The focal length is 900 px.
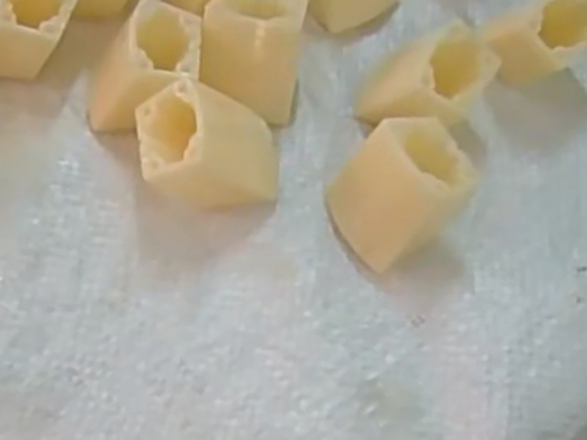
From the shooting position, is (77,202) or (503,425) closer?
(503,425)

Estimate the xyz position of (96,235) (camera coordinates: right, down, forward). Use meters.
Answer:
(-0.069, 0.005, 0.314)

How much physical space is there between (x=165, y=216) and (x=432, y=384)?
10.8cm

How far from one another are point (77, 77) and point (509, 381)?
19.4 centimetres

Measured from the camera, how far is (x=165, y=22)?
326mm

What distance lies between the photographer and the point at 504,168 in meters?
0.338

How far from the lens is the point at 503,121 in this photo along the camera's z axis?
13.72 inches

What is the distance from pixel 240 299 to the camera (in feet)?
0.996

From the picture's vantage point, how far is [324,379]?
288mm

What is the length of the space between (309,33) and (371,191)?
91mm

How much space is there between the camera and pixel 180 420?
283 millimetres

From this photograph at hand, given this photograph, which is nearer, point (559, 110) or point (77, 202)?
point (77, 202)

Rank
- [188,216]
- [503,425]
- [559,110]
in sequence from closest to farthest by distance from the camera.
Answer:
[503,425], [188,216], [559,110]

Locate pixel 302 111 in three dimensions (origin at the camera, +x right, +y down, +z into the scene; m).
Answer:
(0.004, -0.041, 0.344)

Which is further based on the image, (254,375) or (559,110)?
(559,110)

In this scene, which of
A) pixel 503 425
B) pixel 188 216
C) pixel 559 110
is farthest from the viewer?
pixel 559 110

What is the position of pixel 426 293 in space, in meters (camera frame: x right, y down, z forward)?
(0.045, 0.025, 0.308)

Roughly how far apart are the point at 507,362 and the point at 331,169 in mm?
93

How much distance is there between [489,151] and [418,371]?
0.313 feet

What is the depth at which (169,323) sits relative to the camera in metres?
0.299

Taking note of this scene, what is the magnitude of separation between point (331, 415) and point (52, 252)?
0.359ft

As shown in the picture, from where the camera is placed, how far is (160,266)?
1.015 feet

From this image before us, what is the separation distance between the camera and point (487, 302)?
12.02 inches
